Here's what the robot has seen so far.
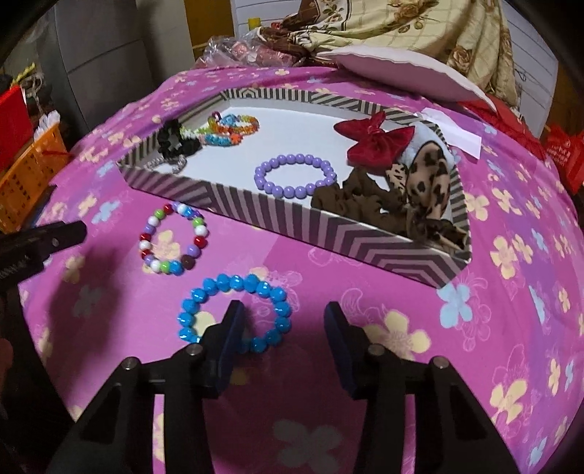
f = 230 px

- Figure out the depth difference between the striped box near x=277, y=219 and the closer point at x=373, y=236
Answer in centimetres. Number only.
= 2.8
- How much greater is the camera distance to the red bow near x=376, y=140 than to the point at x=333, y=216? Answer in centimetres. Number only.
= 8.0
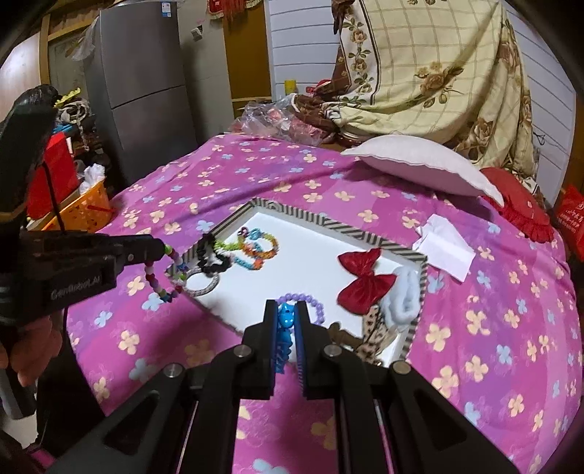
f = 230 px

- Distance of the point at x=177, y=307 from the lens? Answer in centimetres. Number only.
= 29.8
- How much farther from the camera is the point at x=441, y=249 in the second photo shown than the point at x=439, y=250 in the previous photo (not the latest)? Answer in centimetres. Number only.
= 21.7
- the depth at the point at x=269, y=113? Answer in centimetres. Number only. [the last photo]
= 90.7
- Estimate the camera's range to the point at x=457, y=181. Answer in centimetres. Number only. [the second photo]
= 38.2
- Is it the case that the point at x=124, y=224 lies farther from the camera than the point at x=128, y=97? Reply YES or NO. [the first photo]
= NO
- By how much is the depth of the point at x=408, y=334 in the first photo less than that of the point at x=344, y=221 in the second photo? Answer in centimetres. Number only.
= 29.9
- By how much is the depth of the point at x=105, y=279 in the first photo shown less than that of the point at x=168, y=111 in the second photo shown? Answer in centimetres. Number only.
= 91.8
